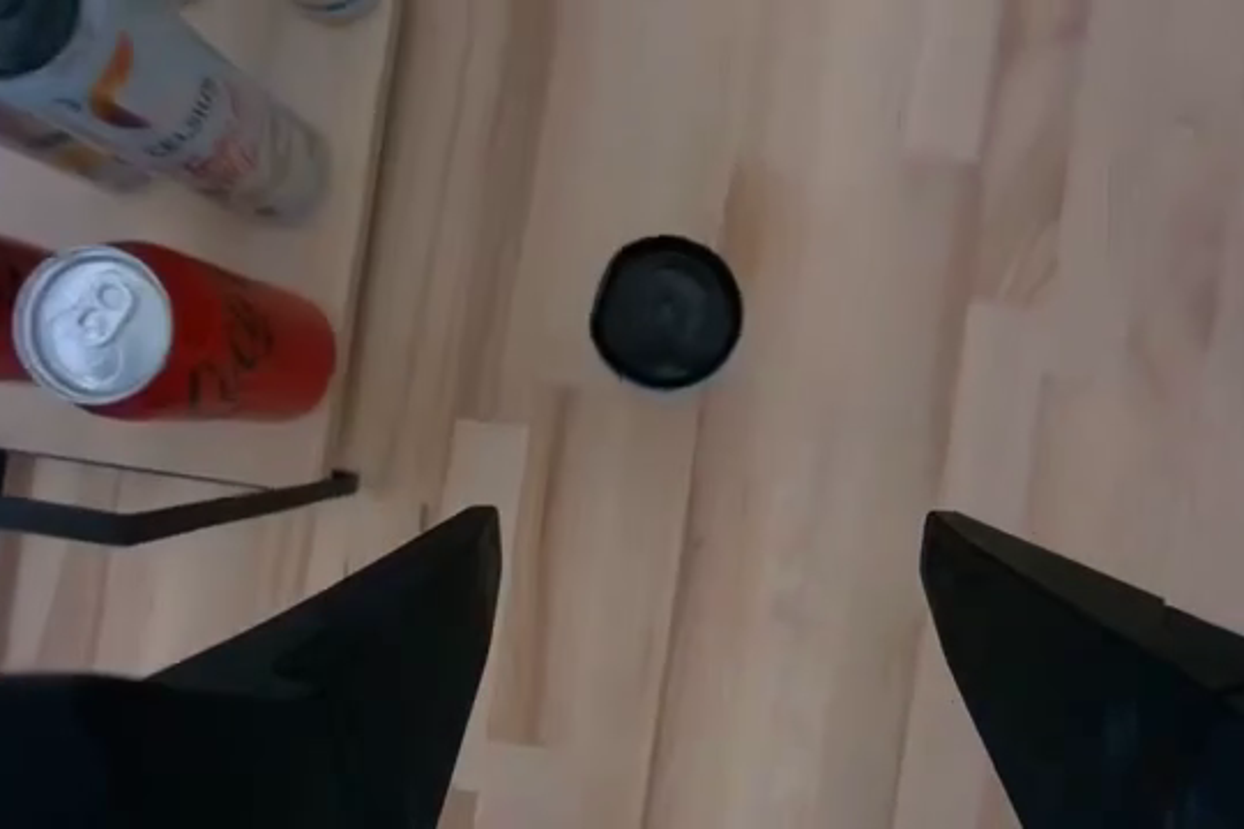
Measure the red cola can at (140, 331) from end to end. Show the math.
Real span ~ 12.4 cm
Edges: (14, 331), (332, 331)
Apparent span = 332 - 14 = 318 px
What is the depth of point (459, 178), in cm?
41.6
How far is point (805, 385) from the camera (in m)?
0.41
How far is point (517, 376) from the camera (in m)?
0.41
